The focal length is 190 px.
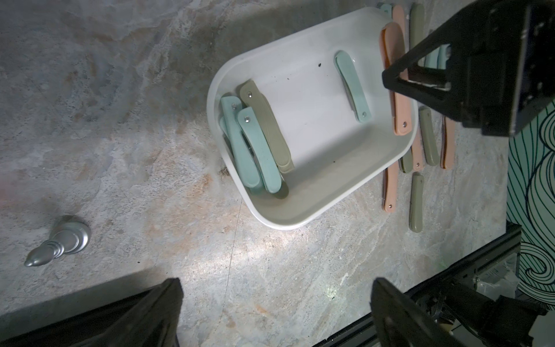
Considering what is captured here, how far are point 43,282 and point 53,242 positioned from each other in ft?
0.21

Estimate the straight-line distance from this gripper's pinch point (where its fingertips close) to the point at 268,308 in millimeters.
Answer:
217

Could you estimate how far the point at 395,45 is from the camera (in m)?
0.18

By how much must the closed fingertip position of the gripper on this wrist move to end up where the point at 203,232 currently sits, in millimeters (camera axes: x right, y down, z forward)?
(-84, 12, 138)

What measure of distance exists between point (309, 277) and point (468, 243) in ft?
1.32

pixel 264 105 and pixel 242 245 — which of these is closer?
pixel 264 105

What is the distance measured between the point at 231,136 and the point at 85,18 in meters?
0.16

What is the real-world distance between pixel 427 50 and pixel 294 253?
250 millimetres

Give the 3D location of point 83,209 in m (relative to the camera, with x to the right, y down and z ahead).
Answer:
(-0.188, 0.030, 0.191)

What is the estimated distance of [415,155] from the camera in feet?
1.10

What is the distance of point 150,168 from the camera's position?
0.681ft

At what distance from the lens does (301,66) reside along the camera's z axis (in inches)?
9.94

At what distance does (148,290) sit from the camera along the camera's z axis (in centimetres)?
21.6

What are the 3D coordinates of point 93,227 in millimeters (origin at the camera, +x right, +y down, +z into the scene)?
(-182, 47, 195)

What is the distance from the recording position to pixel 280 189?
0.815 ft

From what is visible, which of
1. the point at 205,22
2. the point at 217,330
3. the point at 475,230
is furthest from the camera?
the point at 475,230

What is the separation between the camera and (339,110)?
0.918 ft

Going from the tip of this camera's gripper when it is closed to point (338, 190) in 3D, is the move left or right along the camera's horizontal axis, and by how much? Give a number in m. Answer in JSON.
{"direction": "right", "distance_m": 0.075}

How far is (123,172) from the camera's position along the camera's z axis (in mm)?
200

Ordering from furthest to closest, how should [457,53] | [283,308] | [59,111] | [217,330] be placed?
[283,308] > [217,330] > [59,111] > [457,53]

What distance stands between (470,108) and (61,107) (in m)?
0.33

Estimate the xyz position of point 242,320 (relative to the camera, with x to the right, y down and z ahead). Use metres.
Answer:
(-0.043, 0.181, 0.262)

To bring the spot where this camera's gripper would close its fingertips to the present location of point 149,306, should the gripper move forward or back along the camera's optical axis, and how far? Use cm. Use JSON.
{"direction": "back", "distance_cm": 2.0}

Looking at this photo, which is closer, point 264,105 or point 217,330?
point 264,105

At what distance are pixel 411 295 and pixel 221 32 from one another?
20.33 inches

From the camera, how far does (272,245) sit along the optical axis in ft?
0.88

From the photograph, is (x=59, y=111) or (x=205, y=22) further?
(x=205, y=22)
